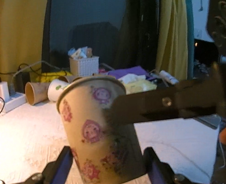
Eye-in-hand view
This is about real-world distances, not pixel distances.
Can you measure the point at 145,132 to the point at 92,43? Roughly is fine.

67 cm

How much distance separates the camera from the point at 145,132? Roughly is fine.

29 cm

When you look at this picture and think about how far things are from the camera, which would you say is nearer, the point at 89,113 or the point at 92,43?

The point at 89,113

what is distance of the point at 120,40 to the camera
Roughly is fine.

109 cm

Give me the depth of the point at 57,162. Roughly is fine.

8 cm

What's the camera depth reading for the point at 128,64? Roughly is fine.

120 cm

